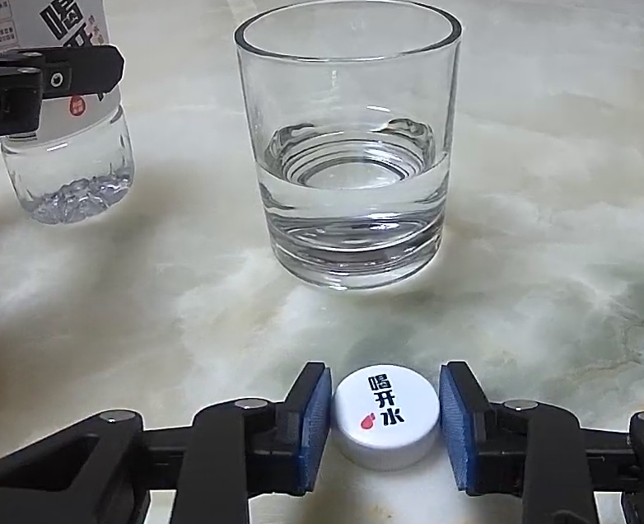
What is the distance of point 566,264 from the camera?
210 millimetres

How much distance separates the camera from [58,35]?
20.8 cm

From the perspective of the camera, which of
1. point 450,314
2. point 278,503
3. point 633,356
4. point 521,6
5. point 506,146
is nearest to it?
point 278,503

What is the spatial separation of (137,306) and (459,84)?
0.788 feet

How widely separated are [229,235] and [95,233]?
0.061 m

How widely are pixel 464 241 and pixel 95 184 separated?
155mm

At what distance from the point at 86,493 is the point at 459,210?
199mm

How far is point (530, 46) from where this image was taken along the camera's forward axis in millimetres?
413

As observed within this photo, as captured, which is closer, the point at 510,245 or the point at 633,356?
the point at 633,356

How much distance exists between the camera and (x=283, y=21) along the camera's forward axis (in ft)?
0.661

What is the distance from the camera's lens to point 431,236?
20.9 cm

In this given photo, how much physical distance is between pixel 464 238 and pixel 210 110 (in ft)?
0.596

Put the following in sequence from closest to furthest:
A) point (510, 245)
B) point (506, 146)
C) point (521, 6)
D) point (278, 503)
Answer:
point (278, 503) → point (510, 245) → point (506, 146) → point (521, 6)

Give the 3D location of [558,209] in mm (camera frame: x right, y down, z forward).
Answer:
(97, -21, 239)

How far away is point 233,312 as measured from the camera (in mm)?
205

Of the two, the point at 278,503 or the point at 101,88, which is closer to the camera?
the point at 278,503

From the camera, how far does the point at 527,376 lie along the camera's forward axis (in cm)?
17.1

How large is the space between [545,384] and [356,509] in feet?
0.220

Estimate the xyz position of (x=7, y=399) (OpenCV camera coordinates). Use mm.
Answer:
(-102, 45, 177)

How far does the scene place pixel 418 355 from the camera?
182 millimetres

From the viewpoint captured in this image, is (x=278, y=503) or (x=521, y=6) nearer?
(x=278, y=503)

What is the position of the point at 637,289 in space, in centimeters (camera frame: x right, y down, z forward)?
(11.1, 1.1, 19.6)

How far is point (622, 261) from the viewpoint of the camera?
209 millimetres
